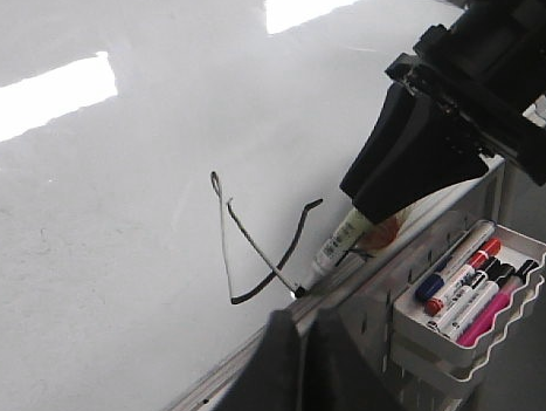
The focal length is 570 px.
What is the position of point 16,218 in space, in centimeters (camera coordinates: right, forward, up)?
(-12.5, 29.2, -0.6)

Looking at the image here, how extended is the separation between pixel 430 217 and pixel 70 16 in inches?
11.02

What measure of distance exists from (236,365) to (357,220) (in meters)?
0.10

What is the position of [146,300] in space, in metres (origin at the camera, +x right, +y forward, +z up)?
(-0.066, 0.307, -0.049)

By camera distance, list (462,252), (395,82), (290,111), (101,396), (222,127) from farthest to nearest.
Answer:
(462,252), (290,111), (222,127), (395,82), (101,396)

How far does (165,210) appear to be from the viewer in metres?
0.33

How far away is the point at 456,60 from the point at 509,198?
40.9 cm

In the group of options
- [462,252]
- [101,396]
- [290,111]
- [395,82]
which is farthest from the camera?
[462,252]

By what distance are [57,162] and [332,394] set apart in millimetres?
266

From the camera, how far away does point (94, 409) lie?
10.91 inches

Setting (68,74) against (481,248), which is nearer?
(68,74)

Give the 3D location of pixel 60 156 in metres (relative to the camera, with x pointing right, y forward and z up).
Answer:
(-0.113, 0.315, 0.026)

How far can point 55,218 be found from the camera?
30.1 centimetres

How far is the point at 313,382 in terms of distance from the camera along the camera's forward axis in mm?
91

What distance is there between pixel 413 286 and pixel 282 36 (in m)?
0.29

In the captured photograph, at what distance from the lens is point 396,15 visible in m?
0.52

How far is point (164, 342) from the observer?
0.30m

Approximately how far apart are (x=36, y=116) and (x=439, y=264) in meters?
0.43

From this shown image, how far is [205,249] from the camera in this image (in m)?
0.33

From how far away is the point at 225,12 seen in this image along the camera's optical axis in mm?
413

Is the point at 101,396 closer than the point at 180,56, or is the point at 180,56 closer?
the point at 101,396

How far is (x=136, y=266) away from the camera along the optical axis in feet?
1.02

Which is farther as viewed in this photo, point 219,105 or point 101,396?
point 219,105
